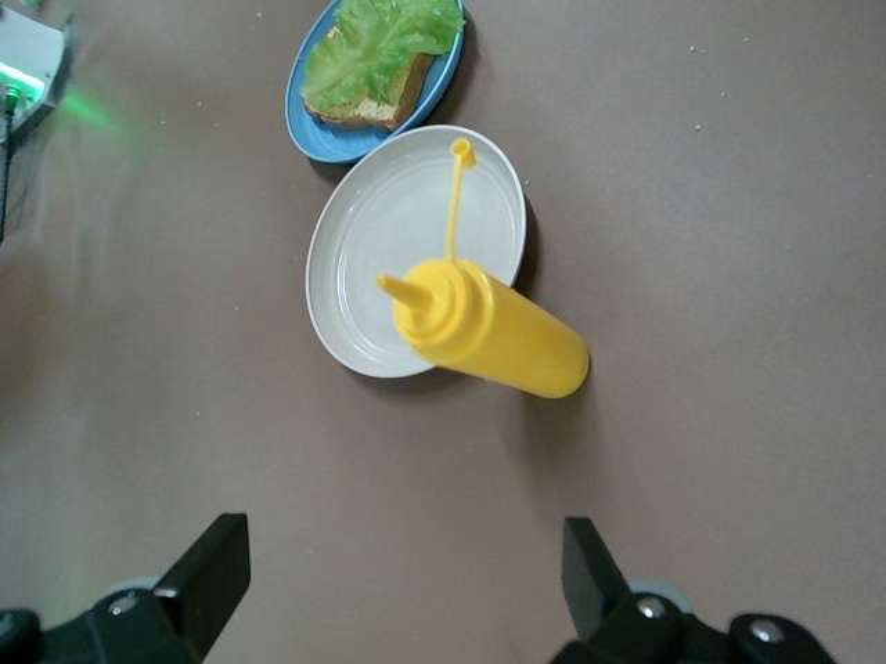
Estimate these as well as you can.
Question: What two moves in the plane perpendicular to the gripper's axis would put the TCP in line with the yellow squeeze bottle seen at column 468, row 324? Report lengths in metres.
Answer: right 0.020 m / up 0.057 m

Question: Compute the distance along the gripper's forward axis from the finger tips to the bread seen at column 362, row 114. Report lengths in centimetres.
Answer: 33.5 cm

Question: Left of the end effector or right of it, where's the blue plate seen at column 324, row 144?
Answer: left

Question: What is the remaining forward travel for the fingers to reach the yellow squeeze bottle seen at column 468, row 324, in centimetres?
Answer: 6.1 cm

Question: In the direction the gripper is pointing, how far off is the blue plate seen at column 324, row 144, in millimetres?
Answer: 370 mm

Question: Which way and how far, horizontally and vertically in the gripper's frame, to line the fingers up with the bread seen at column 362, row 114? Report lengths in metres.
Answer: left 0.060 m / up 0.217 m

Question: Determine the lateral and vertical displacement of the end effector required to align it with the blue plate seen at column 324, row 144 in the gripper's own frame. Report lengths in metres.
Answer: left 0.101 m / up 0.199 m

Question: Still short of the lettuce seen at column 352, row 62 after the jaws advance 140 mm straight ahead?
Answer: yes

